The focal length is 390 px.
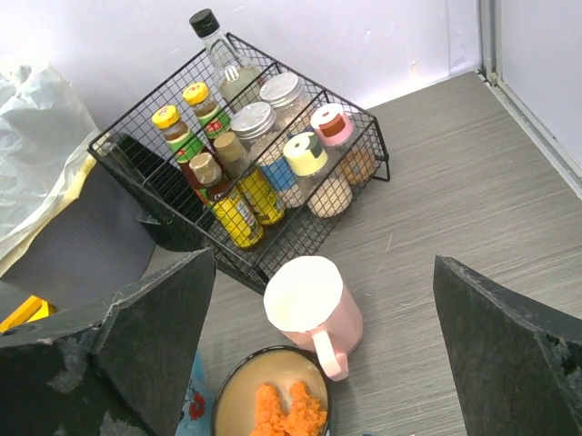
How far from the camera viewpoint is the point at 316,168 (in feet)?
1.598

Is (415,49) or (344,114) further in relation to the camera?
(415,49)

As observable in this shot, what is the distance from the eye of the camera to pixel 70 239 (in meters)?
0.573

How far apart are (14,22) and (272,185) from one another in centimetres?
48.5

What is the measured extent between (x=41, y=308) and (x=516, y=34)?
88.9 centimetres

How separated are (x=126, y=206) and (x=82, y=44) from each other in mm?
274

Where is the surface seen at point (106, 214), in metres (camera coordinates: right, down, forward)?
(-0.273, -0.005, 0.615)

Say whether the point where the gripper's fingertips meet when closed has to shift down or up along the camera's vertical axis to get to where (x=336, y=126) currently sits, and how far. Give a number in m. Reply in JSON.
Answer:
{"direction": "up", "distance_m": 0.132}

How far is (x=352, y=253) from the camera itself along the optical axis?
1.735 feet

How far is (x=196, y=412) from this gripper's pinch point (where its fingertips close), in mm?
321

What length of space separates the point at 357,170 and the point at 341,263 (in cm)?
12.8

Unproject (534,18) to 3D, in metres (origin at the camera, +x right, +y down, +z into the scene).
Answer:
(0.330, -0.272, 0.501)

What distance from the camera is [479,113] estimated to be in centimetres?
60.2

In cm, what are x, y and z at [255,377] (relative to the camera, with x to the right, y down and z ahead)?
(-3.7, 17.0, 42.2)

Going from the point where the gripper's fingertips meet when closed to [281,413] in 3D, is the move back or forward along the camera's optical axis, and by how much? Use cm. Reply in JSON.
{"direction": "forward", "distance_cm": 24.3}

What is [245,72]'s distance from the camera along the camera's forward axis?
53.8 centimetres

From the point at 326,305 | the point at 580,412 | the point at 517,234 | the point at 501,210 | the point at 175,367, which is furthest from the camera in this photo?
the point at 501,210

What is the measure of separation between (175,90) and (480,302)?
0.719 meters

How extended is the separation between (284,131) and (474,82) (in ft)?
1.261

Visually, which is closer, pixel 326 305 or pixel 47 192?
pixel 326 305

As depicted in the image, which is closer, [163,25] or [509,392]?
[509,392]

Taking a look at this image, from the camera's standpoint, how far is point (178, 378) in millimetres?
122

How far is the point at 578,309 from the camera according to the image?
0.369 meters

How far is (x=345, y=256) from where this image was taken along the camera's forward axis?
531mm

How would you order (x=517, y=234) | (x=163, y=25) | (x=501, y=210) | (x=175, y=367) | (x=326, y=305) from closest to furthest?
(x=175, y=367)
(x=326, y=305)
(x=517, y=234)
(x=501, y=210)
(x=163, y=25)

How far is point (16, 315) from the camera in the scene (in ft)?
2.343

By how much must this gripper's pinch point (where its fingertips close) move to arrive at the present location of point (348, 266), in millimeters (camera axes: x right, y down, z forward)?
(66, 47, 369)
